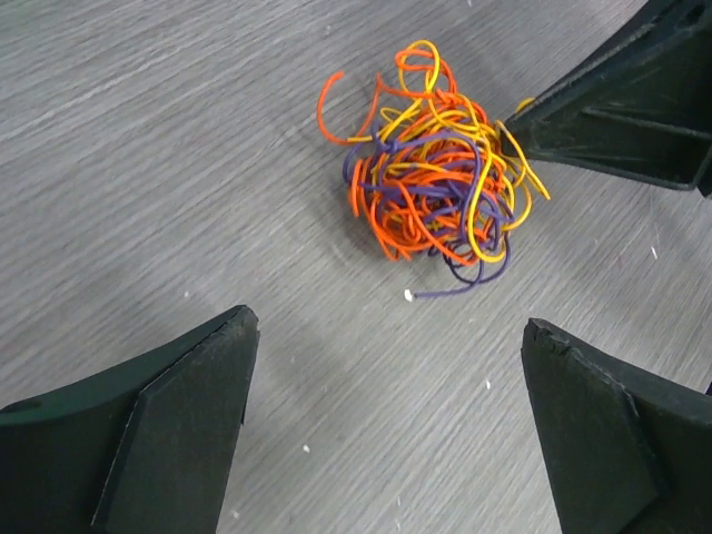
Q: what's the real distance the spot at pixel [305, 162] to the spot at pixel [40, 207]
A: roughly 10.0 cm
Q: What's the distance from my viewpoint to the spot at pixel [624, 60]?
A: roughly 16.8 cm
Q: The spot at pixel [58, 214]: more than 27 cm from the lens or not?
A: no
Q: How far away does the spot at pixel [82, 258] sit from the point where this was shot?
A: roughly 18.1 cm
